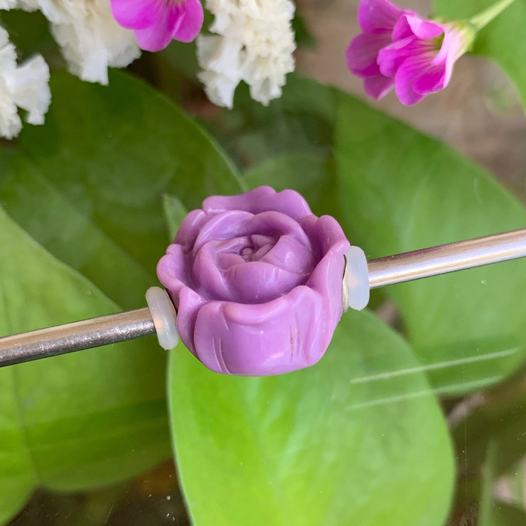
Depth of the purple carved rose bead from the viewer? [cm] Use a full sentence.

Seen from the camera, the purple carved rose bead lies at a depth of 5 cm.

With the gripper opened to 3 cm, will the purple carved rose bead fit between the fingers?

yes

